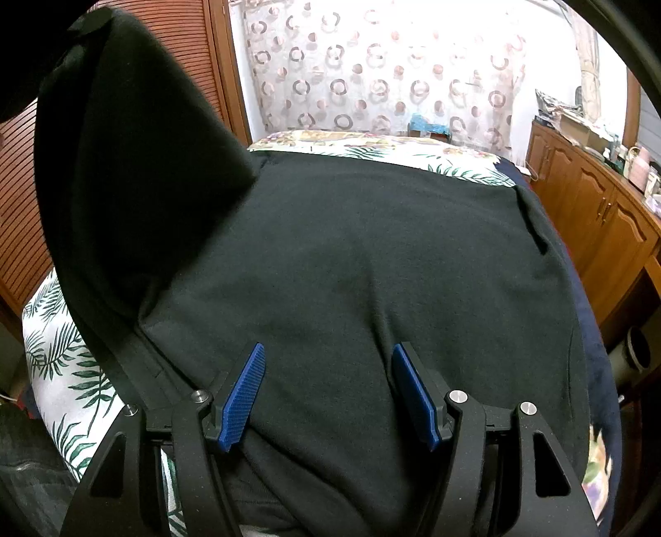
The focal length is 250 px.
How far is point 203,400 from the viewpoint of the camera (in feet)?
0.238

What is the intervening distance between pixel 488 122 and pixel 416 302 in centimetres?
207.1

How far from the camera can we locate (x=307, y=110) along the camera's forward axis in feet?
5.806

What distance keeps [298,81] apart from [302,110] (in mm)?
266

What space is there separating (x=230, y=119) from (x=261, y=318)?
54.86 inches

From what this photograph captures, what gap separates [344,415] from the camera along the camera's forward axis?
0.394ft

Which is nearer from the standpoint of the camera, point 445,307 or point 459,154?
point 445,307

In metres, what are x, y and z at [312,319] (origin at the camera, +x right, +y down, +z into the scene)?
(-0.011, 0.024, 0.163)

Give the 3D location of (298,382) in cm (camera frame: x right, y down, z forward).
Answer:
(-1.7, 5.6, 13.4)

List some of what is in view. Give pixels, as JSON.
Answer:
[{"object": "wooden slatted door", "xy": [16, 198]}, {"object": "black garment", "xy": [372, 256]}]

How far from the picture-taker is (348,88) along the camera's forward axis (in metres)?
1.554

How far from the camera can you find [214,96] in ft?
3.113

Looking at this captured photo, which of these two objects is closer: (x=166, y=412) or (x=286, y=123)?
(x=166, y=412)

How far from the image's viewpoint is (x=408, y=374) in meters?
0.104

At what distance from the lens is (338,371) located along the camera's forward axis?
0.139 metres

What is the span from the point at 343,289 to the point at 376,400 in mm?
80

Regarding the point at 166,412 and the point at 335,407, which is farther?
the point at 335,407

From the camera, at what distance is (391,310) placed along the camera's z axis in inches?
6.37
